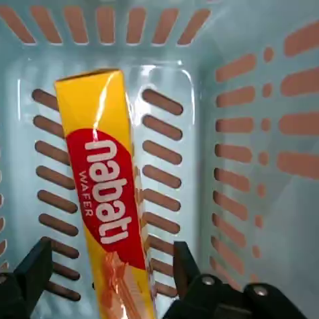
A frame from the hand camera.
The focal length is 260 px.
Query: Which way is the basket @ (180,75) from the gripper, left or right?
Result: Right.
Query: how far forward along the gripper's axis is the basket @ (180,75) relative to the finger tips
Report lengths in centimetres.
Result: ~8.3 centimetres.
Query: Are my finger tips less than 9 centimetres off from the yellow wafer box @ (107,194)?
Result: Yes.
